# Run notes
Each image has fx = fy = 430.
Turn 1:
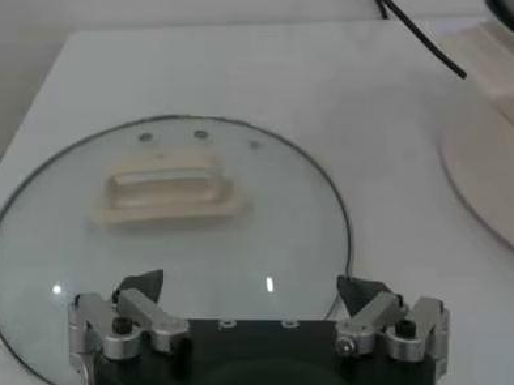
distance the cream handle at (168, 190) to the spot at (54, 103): 24.1 centimetres
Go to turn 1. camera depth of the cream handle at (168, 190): 31.3 centimetres
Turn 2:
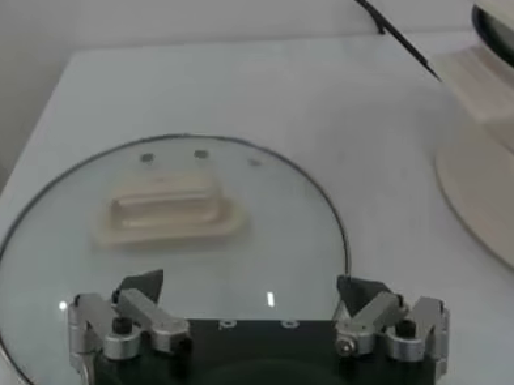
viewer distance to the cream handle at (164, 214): 32.6 centimetres
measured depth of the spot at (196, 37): 61.4 centimetres
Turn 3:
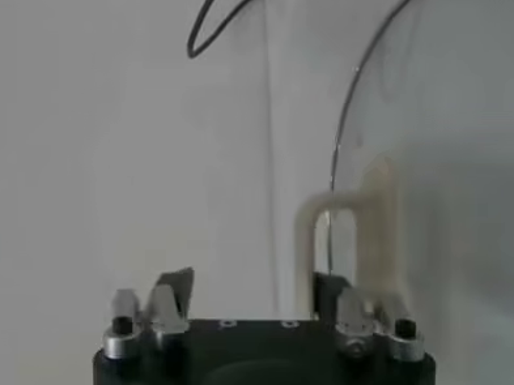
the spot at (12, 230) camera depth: 52.0 centimetres
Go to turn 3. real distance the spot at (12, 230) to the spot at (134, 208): 15.3 centimetres
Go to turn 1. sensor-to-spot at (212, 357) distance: 14.2 centimetres
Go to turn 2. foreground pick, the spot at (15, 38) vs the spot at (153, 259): The spot at (153, 259)
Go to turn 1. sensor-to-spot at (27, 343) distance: 26.9 centimetres
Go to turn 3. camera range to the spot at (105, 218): 54.3 centimetres
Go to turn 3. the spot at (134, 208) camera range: 55.0 centimetres
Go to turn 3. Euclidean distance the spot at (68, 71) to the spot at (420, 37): 44.8 centimetres
